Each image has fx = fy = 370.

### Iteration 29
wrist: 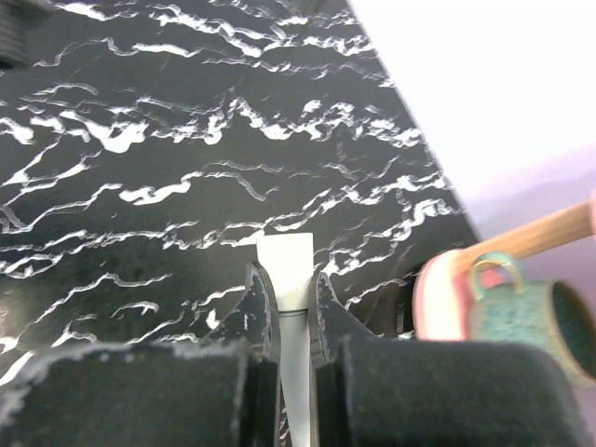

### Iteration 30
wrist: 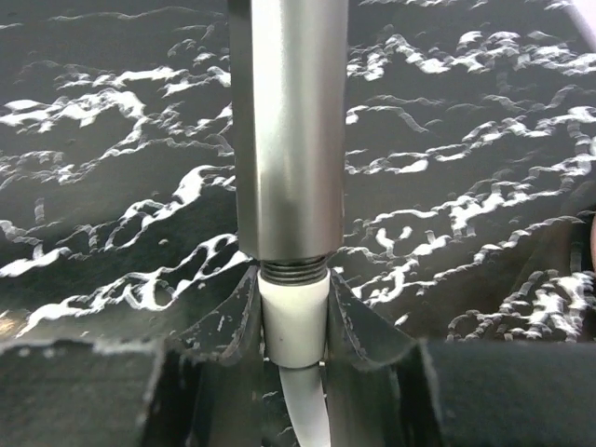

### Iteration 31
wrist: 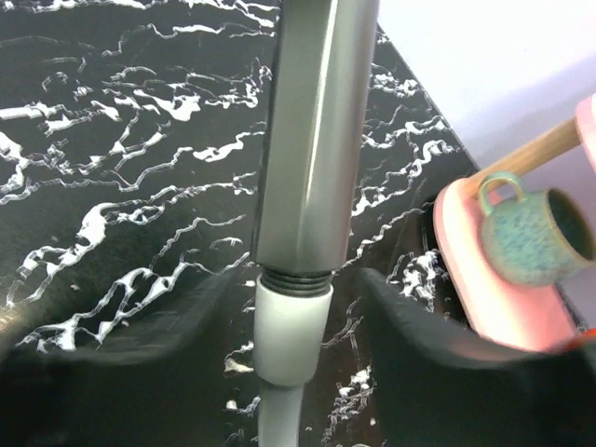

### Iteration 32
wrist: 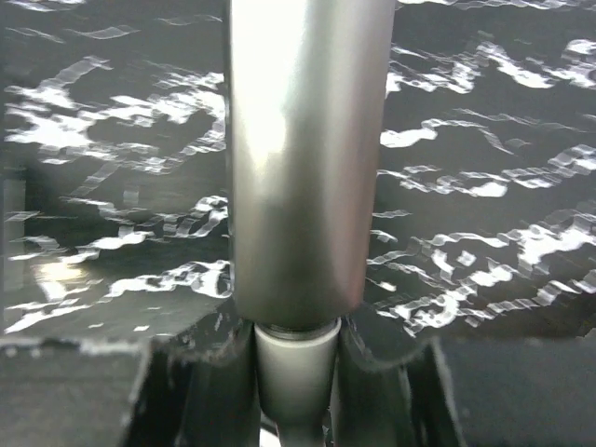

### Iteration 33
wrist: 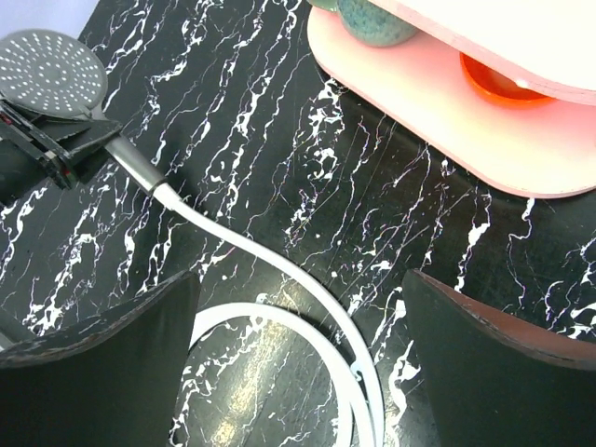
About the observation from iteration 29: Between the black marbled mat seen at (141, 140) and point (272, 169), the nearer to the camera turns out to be the black marbled mat seen at (141, 140).
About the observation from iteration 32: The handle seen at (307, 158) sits 6.7 centimeters from the camera.
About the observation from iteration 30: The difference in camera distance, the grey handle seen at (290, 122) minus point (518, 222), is -23.1 centimeters.
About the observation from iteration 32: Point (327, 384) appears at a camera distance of 9.8 centimeters.
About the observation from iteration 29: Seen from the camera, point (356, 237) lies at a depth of 37.7 centimeters.
